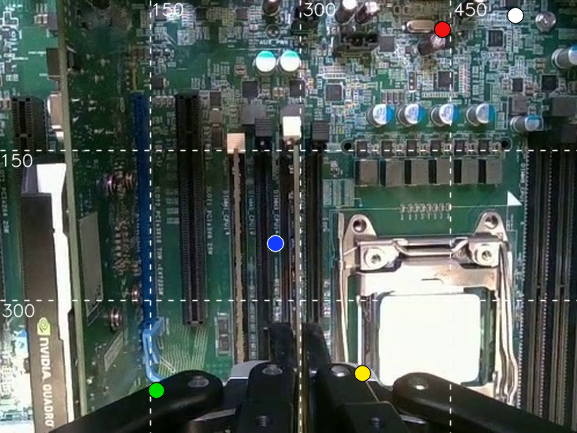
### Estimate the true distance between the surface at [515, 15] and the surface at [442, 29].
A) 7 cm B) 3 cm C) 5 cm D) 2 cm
B) 3 cm

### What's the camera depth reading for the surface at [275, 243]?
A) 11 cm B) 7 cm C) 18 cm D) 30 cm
C) 18 cm

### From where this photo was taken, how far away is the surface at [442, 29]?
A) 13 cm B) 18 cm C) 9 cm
B) 18 cm

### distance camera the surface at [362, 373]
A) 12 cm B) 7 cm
A) 12 cm

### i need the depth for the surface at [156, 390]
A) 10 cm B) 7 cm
A) 10 cm

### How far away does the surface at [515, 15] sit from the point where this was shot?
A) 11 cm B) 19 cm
B) 19 cm

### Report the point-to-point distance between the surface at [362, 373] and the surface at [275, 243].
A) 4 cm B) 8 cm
B) 8 cm

